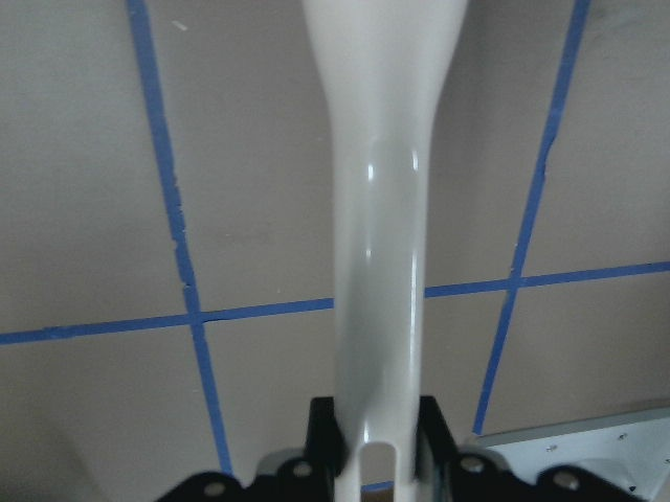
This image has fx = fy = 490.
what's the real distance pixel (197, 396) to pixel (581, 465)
Approximately 41.4 centimeters.
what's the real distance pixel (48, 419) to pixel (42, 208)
Approximately 18.8 centimeters.
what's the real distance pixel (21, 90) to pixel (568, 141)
Approximately 32.6 centimeters.
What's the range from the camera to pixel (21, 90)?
It's 25.3 centimeters away.
